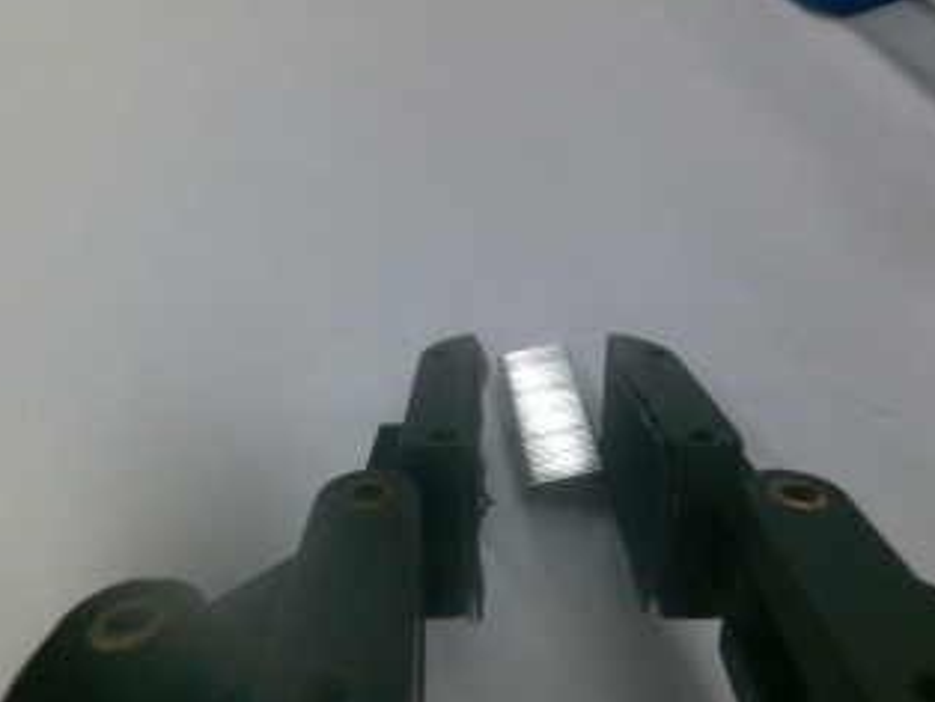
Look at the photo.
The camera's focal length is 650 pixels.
The longest visible dimension of the staple strip is 0.021 m.
The estimated width of the staple strip is 0.011 m.
